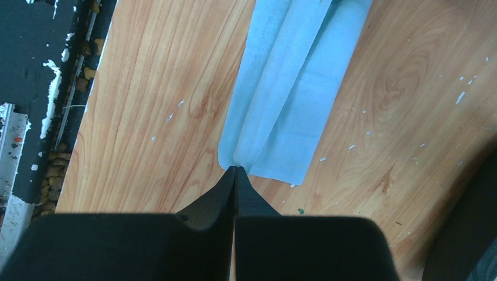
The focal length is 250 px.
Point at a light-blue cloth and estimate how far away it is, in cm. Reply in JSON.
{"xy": [304, 31], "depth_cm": 13.2}
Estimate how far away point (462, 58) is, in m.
0.16
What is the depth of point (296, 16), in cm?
12.9
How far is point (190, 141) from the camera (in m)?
0.15
